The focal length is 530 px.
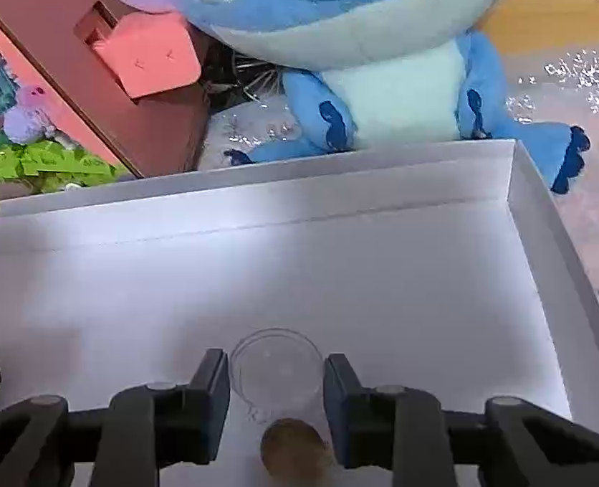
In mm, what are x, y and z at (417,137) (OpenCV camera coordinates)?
(49, -44, 215)

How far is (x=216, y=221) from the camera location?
0.232 metres

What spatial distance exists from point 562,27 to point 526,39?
0.024 meters

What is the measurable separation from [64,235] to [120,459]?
199 millimetres

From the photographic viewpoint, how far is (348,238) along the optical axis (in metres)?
0.220

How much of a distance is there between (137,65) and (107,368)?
13.5 cm

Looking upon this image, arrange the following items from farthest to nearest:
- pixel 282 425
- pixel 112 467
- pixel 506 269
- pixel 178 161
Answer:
1. pixel 178 161
2. pixel 506 269
3. pixel 282 425
4. pixel 112 467

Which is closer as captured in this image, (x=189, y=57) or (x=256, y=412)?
(x=256, y=412)

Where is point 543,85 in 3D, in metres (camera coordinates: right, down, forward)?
(0.140, -0.089, 0.273)

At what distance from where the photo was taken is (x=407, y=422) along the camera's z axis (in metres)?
0.083

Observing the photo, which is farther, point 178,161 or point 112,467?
point 178,161

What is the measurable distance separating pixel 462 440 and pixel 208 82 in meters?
0.274

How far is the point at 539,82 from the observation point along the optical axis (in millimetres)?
274

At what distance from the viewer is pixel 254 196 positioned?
0.226 m

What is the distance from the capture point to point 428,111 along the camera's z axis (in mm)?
210

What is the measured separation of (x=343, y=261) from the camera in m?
0.211

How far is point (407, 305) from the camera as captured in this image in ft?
0.627
